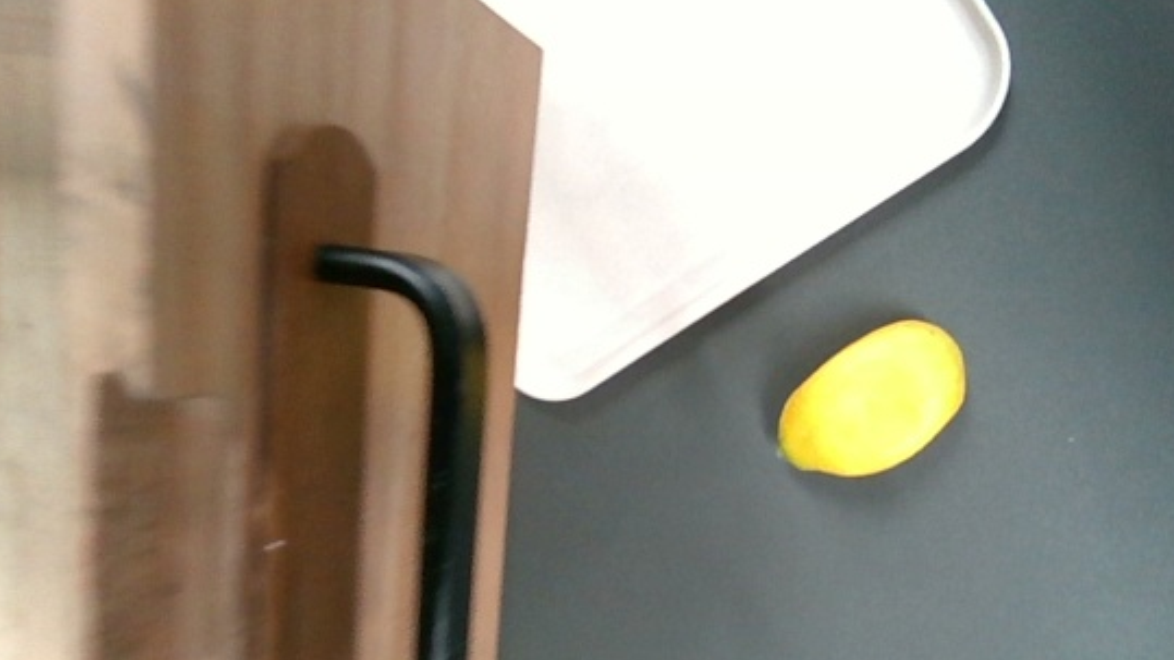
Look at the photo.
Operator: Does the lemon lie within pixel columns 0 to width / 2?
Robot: no
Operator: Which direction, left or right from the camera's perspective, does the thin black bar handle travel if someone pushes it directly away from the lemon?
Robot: left
